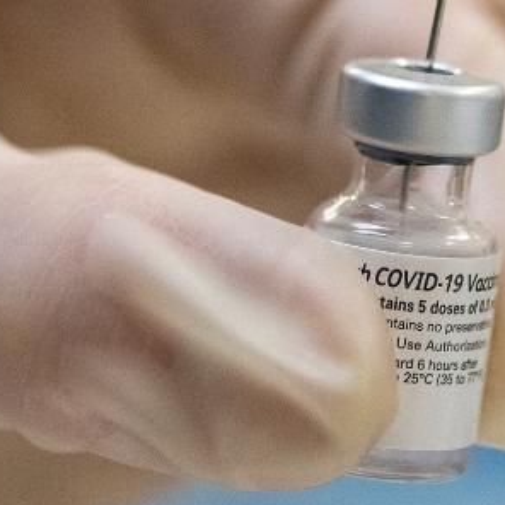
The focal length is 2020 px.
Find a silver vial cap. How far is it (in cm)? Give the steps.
Location: (420, 108)
Endpoints: (338, 94), (500, 121)
Span in pixels = sqrt((500 - 338)^2 + (121 - 94)^2) = 164 px
Physical span ≈ 1.3 cm
Depth = focal length * physical span / span in pixels = 2020 * 1.3 / 164 = 16.0 cm
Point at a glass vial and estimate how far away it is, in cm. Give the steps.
Location: (420, 251)
Endpoints: (406, 60), (434, 480)
Span in pixels = sqrt((434 - 406)^2 + (480 - 60)^2) = 421 px
Physical span ≈ 3.5 cm
Depth = focal length * physical span / span in pixels = 2020 * 3.5 / 421 = 16.8 cm
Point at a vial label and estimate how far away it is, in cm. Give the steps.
Location: (434, 342)
Endpoints: (429, 258), (442, 449)
Span in pixels = sqrt((442 - 429)^2 + (449 - 258)^2) = 191 px
Physical span ≈ 1.6 cm
Depth = focal length * physical span / span in pixels = 2020 * 1.6 / 191 = 16.9 cm
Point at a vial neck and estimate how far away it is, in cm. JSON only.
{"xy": [413, 186], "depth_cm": 17.2}
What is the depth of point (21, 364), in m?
0.153
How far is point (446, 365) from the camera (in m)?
0.168
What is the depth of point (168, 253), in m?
0.155
